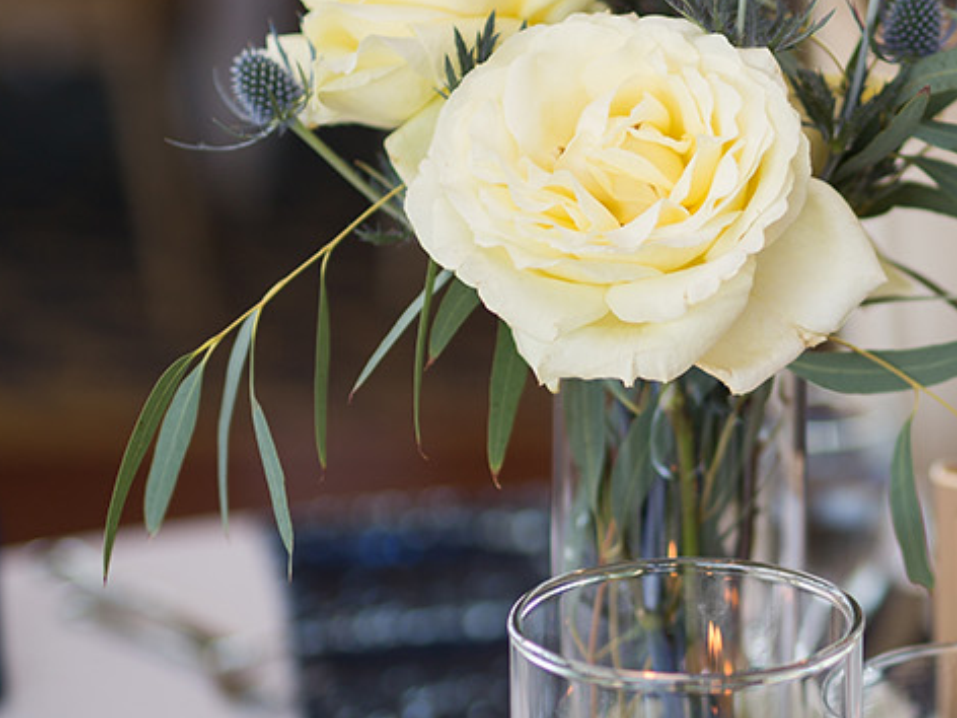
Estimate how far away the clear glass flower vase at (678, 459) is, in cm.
87.3
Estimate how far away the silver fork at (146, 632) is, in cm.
135.4
